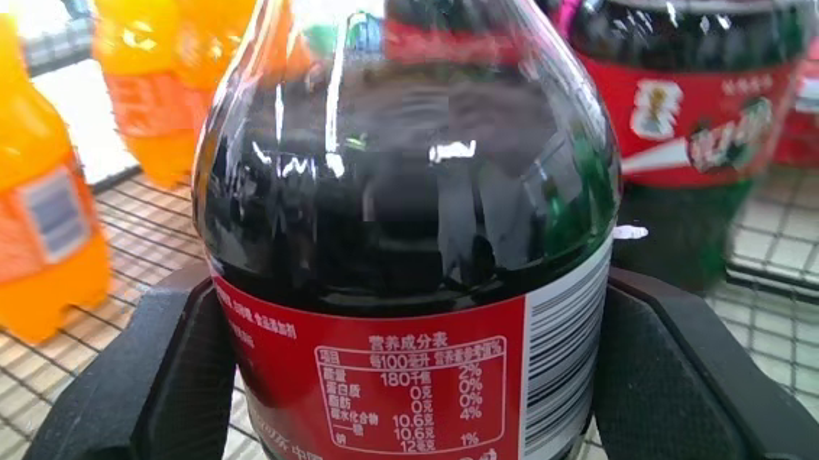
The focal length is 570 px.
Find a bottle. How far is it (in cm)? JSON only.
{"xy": [371, 337], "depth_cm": 6.2}
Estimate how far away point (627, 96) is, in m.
0.15
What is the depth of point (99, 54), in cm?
28.6
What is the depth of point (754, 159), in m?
0.16
